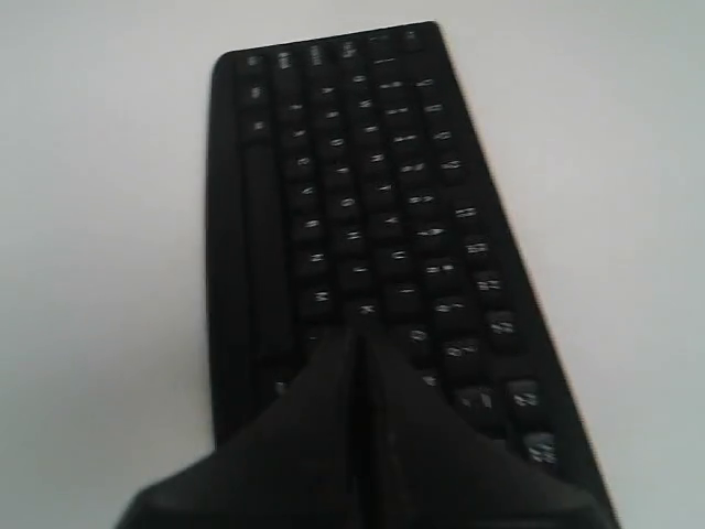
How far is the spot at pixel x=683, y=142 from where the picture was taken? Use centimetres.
about 29.0 cm
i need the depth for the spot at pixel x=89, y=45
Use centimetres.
about 34.6 cm
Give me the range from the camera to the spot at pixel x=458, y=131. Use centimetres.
about 28.5 cm
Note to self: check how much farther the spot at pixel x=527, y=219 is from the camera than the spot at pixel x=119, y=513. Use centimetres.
about 5.6 cm
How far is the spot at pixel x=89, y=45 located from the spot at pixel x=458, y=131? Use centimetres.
about 23.9 cm
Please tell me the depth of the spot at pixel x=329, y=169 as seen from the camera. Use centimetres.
about 27.5 cm
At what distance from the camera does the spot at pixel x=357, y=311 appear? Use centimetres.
about 23.4 cm
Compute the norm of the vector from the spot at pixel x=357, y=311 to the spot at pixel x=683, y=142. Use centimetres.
about 19.9 cm
